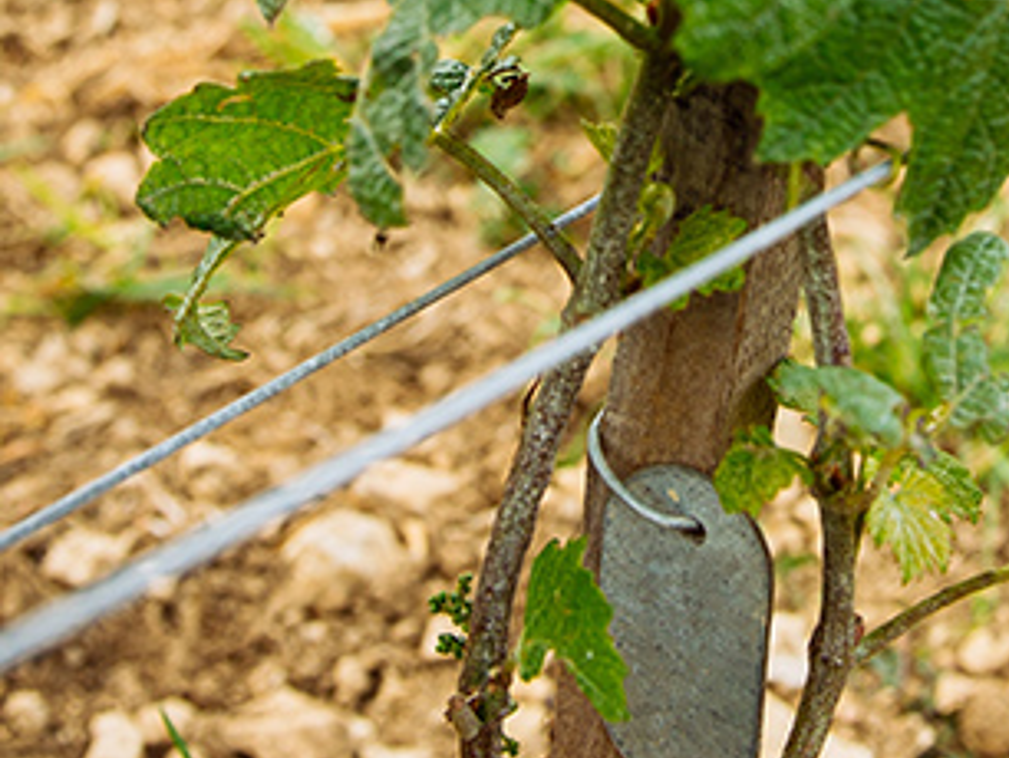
Camera distance of the white stone at column 344, row 561?
[A] 38.8 in
[B] 84.1 in
[C] 17.9 in
[A]
Camera distance of the metal tag at column 687, row 634?
[A] 38.3 in
[B] 22.5 in
[B]
Camera distance of the side branch at column 499, row 598?
[A] 66.4 in
[B] 20.6 in
[C] 44.9 in
[D] 30.4 in
[B]
How broad is the white stone at column 344, row 561?
[A] 3.2 in
[B] 0.8 in
[C] 1.6 in
[C]
Can you measure the side branch at column 499, row 598 to the metal tag at column 687, row 634?
[A] 2.5 in
[B] 4.0 in
[A]
